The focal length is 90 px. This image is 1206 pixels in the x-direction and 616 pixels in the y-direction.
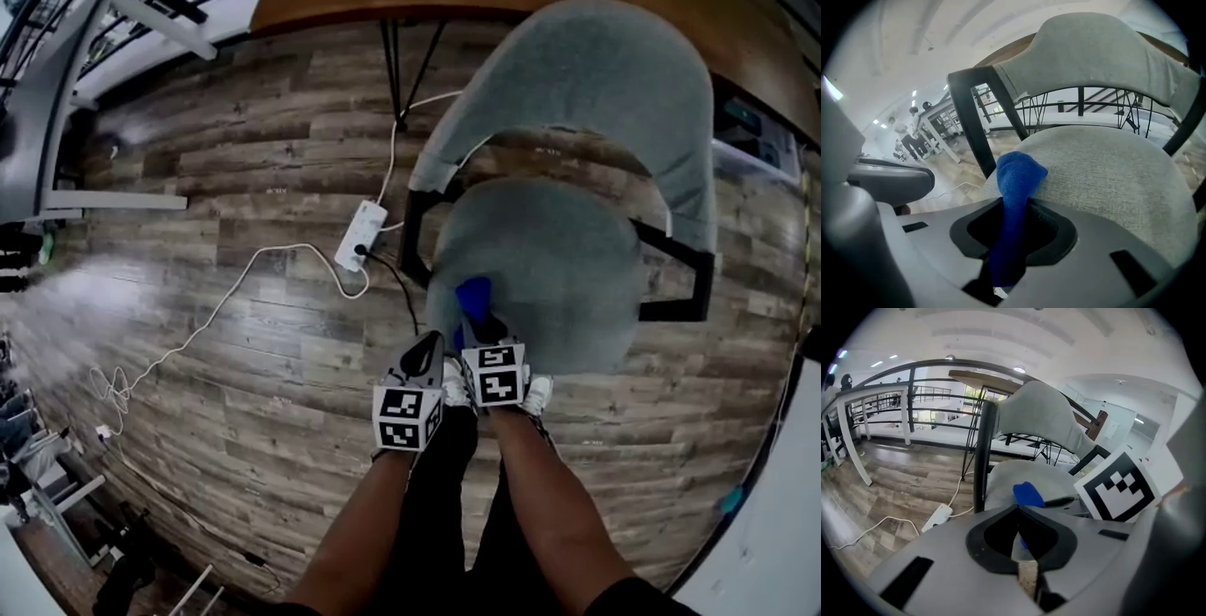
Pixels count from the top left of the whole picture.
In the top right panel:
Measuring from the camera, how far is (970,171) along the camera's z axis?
2.986 ft

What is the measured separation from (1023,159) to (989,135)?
1394mm

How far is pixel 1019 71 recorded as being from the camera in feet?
0.601

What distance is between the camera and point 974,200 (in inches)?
24.96

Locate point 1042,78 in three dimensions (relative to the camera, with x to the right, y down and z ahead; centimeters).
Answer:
(7.8, -21.3, 20.8)

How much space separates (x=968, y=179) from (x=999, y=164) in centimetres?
86.3

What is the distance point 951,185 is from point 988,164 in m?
0.961

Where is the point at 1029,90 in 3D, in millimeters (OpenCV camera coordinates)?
(41, -175, 220)

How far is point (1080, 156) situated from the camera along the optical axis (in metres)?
0.134

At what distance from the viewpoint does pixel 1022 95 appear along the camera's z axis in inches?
8.50

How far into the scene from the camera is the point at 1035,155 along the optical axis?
0.567 feet

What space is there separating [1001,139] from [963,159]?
588 mm

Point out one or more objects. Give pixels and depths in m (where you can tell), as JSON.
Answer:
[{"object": "blue cloth", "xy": [1016, 179], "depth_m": 0.096}, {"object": "seat", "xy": [1109, 174]}]

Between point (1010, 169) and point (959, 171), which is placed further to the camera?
point (959, 171)

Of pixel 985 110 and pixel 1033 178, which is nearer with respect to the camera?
pixel 1033 178

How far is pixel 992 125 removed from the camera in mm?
1469

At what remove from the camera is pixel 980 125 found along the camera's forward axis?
159mm

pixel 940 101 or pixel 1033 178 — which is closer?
pixel 1033 178
